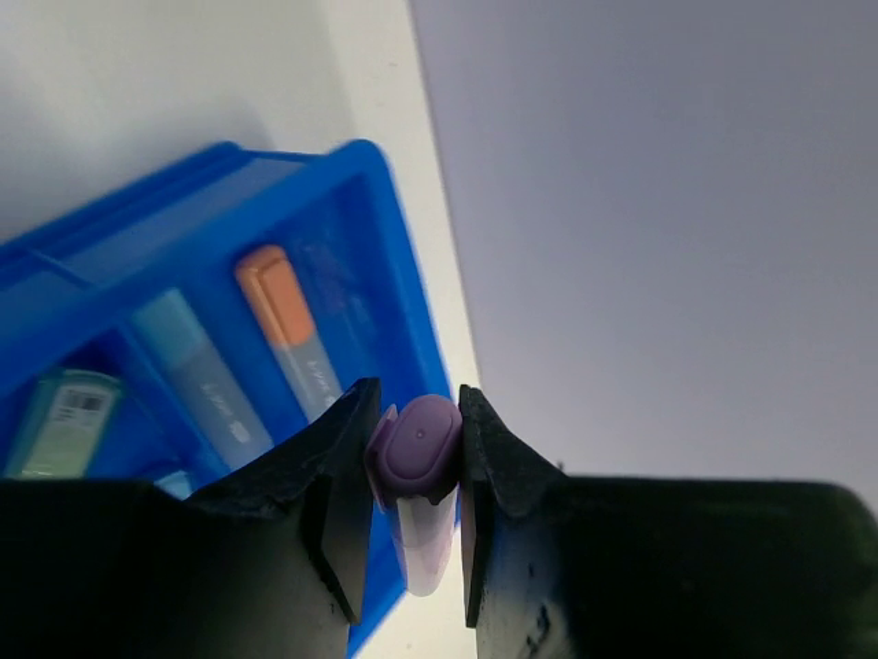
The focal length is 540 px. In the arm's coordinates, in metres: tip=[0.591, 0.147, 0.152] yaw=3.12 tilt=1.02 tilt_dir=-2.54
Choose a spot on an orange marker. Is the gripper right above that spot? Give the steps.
Orange marker: pixel (266, 278)
Spot straight below the gripper: (190, 311)
Offset right in the picture ≈ 0.027 m
Offset up in the picture ≈ 0.011 m
Picture right, in the arm's axes = (cos(yaw), sin(yaw)) = (cos(3.12), sin(3.12)) = (-1.000, 0.022)
Picture up, in the arm's axes = (-sin(yaw), cos(yaw)) = (-0.022, -1.000)
Move = offset right · picture right + offset up · picture up = 0.027 · (-1.000, 0.022) + 0.011 · (-0.022, -1.000) = (-0.027, -0.010) m
New position = tip + move = (0.591, 0.147) + (-0.027, -0.010) = (0.564, 0.137) m
Distance to move = √((-0.027)² + (-0.010)²) = 0.029 m
Lined up (within 0.02 m)? 0.029 ≥ 0.02, so no
